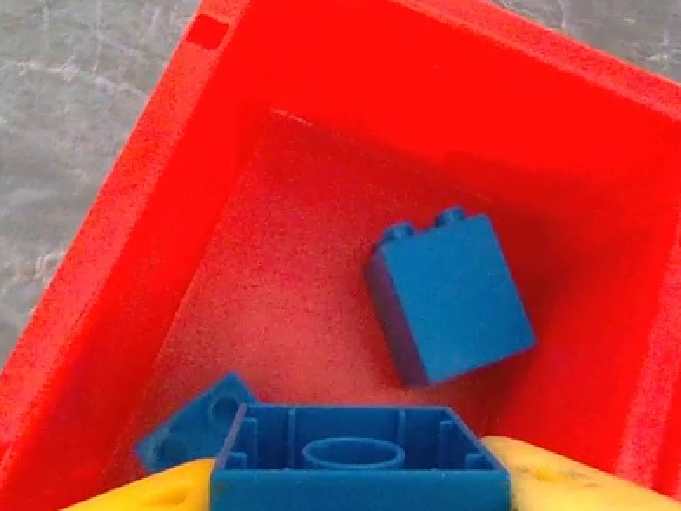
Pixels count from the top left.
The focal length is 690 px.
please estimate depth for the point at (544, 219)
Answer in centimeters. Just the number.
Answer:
21.5
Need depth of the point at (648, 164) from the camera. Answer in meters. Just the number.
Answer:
0.166
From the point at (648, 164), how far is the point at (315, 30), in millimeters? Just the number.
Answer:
88
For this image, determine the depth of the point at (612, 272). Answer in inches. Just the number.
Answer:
6.5
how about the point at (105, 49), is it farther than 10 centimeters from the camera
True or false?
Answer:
true
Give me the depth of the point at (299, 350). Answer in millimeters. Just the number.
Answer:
202
